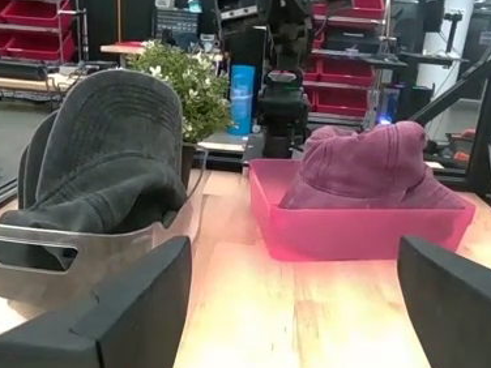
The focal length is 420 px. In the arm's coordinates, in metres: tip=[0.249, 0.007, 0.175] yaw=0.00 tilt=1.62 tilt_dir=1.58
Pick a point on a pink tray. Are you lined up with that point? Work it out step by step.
Pink tray: at (306, 234)
Spot straight below the gripper: below the picture
Gap right in the picture ≈ 0.057 m
Gap up in the picture ≈ 0.364 m
Picture right, in the arm's axes = (cos(yaw), sin(yaw)) = (cos(0.00), sin(0.00)) = (1.000, 0.000)
Picture up, in the arm's axes = (-sin(yaw), cos(yaw)) = (0.000, 1.000)
Move = gap right × picture right + gap up × picture up = 0.057 × (1.000, 0.000) + 0.364 × (0.000, 1.000) = (0.057, 0.364) m
New position = tip + move = (0.249, 0.007) + (0.057, 0.364) = (0.306, 0.371) m
Distance to move = √(0.057² + 0.364²) = 0.368 m
Lined up (within 0.02 m)? 0.368 ≥ 0.02, so no
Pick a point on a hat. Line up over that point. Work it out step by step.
Hat: at (364, 172)
Spot straight below the gripper: below the picture
Gap right in the picture ≈ 0.119 m
Gap up in the picture ≈ 0.381 m
Picture right, in the arm's axes = (cos(yaw), sin(yaw)) = (cos(0.00), sin(0.00)) = (1.000, 0.000)
Picture up, in the arm's axes = (-sin(yaw), cos(yaw)) = (0.000, 1.000)
Move = gap right × picture right + gap up × picture up = 0.119 × (1.000, 0.000) + 0.381 × (0.000, 1.000) = (0.119, 0.381) m
New position = tip + move = (0.249, 0.007) + (0.119, 0.381) = (0.368, 0.388) m
Distance to move = √(0.119² + 0.381²) = 0.399 m
Lined up to begin with (within 0.02 m)? 0.399 ≥ 0.02, so no
